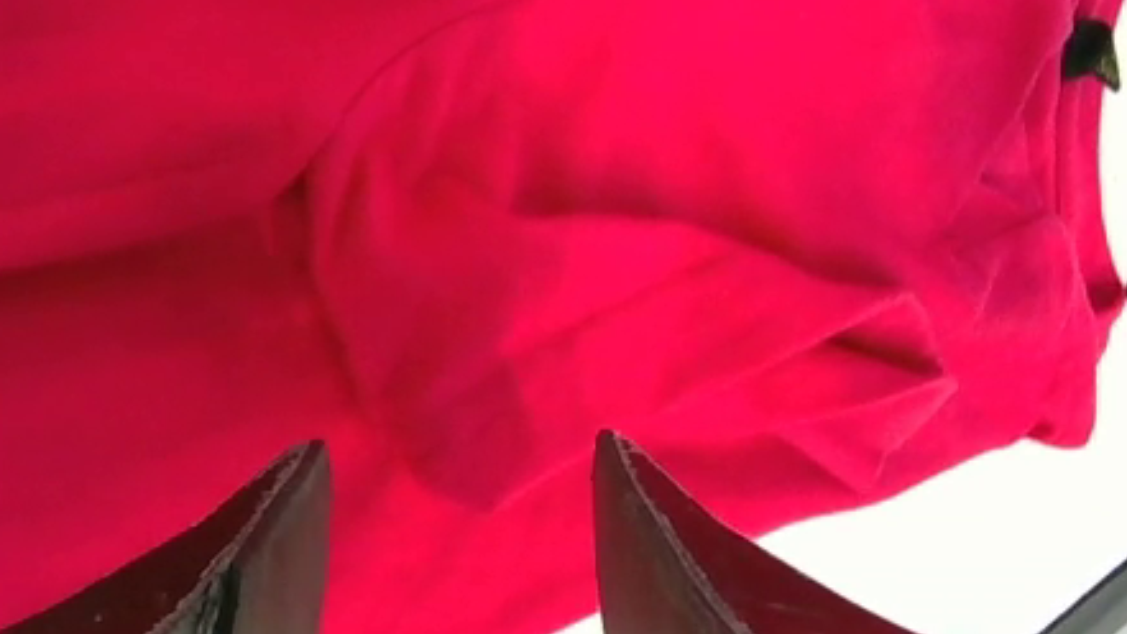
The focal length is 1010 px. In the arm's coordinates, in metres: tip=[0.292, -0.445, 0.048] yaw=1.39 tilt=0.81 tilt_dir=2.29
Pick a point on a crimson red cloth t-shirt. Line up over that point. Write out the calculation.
Crimson red cloth t-shirt: at (141, 106)
Going straight down, the gripper lands at: (393, 428)
Gap right in the picture ~ -0.034 m
Gap up in the picture ~ 0.053 m
Picture right, in the arm's axes = (cos(yaw), sin(yaw)) = (cos(1.39), sin(1.39)) = (0.180, 0.984)
Picture up, in the arm's axes = (-sin(yaw), cos(yaw)) = (-0.984, 0.180)
Move = gap right * picture right + gap up * picture up = -0.034 * (0.180, 0.984) + 0.053 * (-0.984, 0.180) = (-0.058, -0.024) m
Target = tip + move = (0.292, -0.445) + (-0.058, -0.024) = (0.234, -0.469) m
Length of the move = sqrt((-0.058)**2 + (-0.024)**2) = 0.063 m
Lined up already (within 0.02 m)? 0.063 >= 0.02, so no
